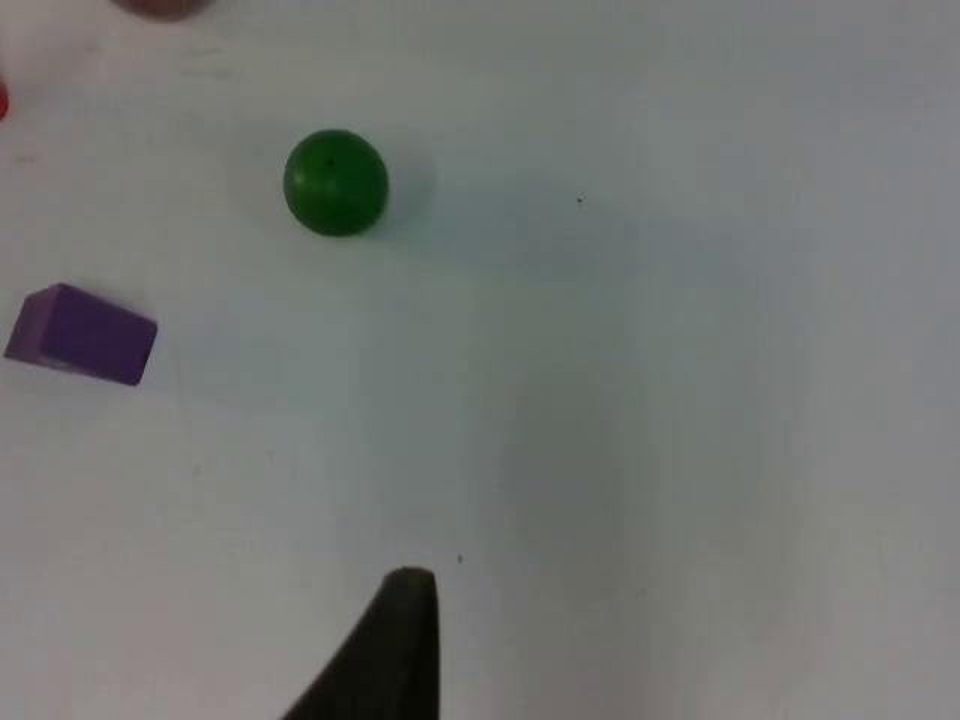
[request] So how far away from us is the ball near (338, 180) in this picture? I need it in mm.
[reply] 379 millimetres
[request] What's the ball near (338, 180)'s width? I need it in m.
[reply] 0.044 metres
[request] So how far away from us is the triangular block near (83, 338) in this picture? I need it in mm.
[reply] 369 millimetres
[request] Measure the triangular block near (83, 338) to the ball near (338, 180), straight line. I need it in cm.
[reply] 12.0 centimetres
